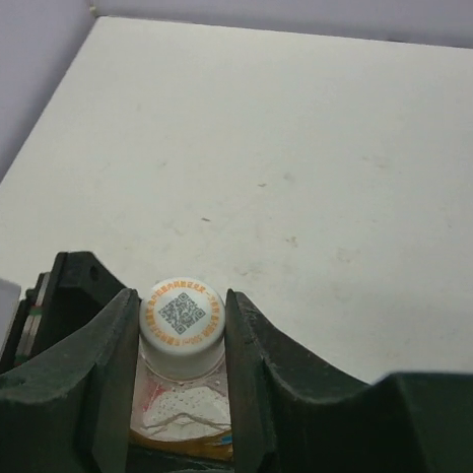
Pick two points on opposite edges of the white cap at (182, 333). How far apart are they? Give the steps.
Actual span ≈ 3.6 cm
Opposite edges: (182, 277), (182, 380)
Span in the image = 380 - 277 = 103 px
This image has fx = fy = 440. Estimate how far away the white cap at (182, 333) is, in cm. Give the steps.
Depth = focal length * actual span / span in the image = 440 * 3.6 / 103 = 15.4 cm
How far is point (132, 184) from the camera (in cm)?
69.0
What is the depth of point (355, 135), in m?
0.61
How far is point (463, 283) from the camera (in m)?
0.49
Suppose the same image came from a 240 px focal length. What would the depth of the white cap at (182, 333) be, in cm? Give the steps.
Depth = focal length * actual span / span in the image = 240 * 3.6 / 103 = 8.4 cm
